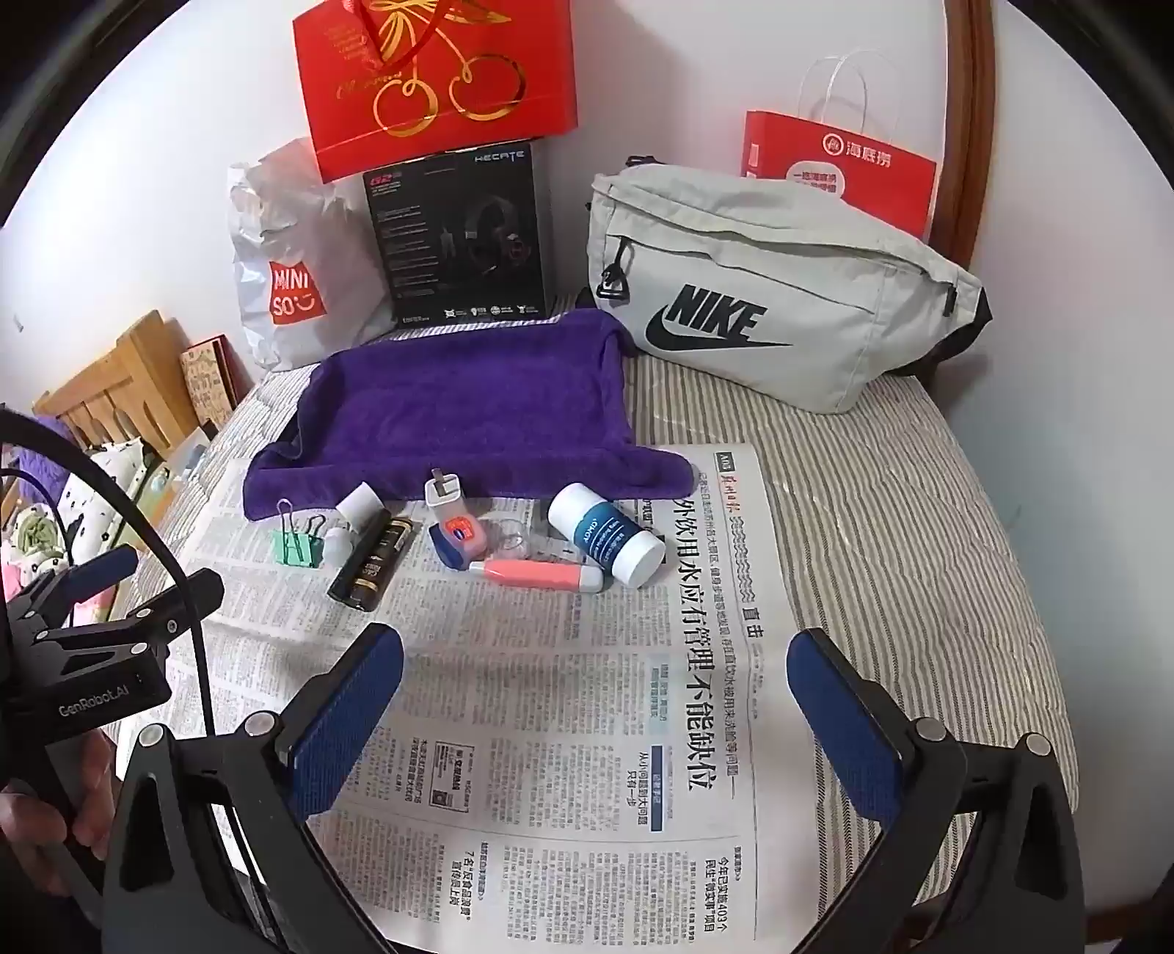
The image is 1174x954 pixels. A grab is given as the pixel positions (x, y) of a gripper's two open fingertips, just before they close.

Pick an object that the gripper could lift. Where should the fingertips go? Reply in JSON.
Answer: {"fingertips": [[569, 573], [634, 516]]}

